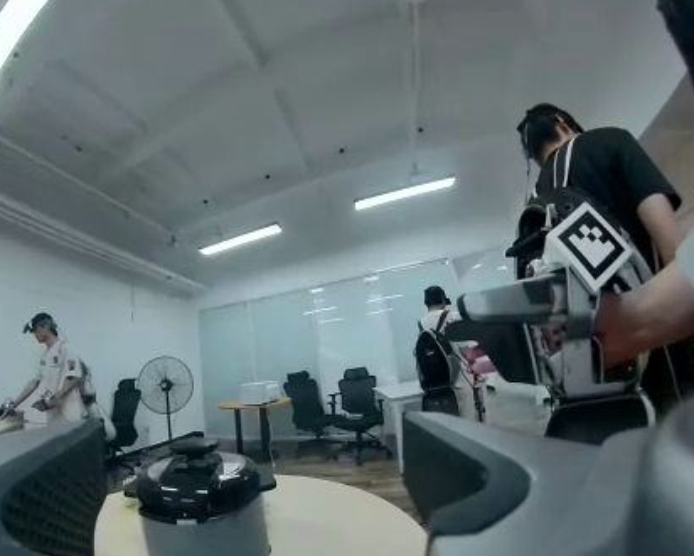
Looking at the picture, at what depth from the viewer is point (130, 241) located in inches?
121.29

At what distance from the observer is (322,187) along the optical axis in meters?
3.937

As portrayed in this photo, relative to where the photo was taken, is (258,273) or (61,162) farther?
(258,273)

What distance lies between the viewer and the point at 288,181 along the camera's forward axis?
3573 millimetres

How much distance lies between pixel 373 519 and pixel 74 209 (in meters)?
4.368

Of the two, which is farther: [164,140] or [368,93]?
[368,93]

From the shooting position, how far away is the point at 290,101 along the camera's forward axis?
8.583 ft

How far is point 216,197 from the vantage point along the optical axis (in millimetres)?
3584

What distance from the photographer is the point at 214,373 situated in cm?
395.6

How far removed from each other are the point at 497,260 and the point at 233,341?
4.692m

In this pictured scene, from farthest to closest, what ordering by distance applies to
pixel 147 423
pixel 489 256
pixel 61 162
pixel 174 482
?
pixel 489 256
pixel 147 423
pixel 61 162
pixel 174 482

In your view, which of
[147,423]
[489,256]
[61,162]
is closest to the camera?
[61,162]

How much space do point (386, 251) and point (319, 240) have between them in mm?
1162

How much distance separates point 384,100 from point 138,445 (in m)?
5.782

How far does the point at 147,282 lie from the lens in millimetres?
3323

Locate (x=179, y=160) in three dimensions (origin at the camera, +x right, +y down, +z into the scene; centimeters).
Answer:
(-209.1, -163.5, 271.5)

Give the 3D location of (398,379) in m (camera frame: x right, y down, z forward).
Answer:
(0.827, 1.508, 3.769)

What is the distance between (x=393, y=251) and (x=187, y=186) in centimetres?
338.6

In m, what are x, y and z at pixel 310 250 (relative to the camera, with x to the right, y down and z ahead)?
(-0.618, -0.495, 4.445)

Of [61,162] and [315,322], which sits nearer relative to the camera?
[61,162]

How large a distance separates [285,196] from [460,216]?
290.6 centimetres

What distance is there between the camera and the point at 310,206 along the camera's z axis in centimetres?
425.6

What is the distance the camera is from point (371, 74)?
2583mm
